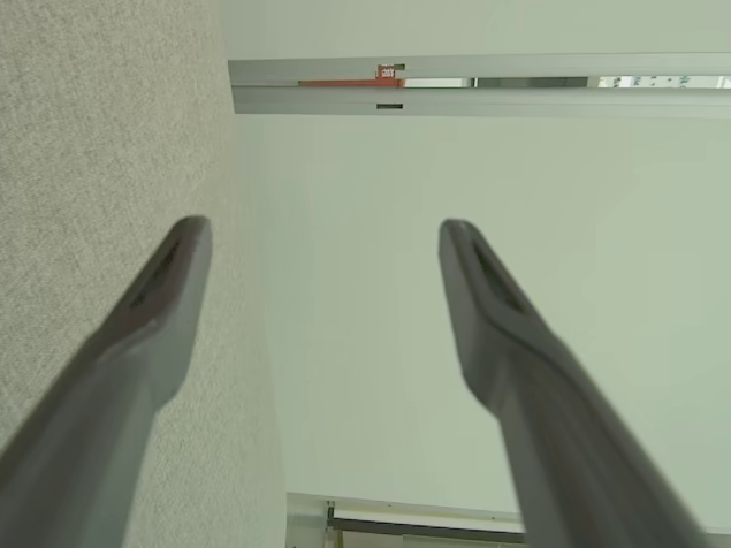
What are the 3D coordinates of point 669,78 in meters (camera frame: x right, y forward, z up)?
(0.372, 0.701, 0.240)

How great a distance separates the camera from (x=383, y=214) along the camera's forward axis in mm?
841

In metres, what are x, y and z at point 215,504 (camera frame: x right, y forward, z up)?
(-0.101, 0.386, -0.154)

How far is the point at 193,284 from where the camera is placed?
9.0cm

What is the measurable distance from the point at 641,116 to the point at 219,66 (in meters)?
0.588

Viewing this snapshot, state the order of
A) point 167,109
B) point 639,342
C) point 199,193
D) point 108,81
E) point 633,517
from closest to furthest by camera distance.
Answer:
point 633,517 → point 108,81 → point 167,109 → point 199,193 → point 639,342

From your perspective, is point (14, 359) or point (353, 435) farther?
point (353, 435)

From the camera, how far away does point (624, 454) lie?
0.069 metres

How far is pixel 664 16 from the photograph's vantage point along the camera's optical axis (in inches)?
25.68

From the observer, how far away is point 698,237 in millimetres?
847

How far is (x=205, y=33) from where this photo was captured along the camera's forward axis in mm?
323

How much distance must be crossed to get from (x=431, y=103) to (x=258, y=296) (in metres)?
0.380

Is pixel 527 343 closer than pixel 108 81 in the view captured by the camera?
Yes

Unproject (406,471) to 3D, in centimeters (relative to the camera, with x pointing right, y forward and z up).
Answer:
(8.4, 125.0, -41.1)

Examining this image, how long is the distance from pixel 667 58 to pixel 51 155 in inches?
28.46

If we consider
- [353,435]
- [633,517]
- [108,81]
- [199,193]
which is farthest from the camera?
[353,435]

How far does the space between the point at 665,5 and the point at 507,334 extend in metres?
0.721

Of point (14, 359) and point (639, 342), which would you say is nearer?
point (14, 359)

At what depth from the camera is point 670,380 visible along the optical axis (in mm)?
1037

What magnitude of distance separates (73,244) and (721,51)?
755 mm

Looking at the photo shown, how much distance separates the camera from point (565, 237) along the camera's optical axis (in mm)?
855

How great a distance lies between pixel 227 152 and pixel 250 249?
0.097m

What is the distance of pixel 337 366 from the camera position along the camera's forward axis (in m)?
1.058
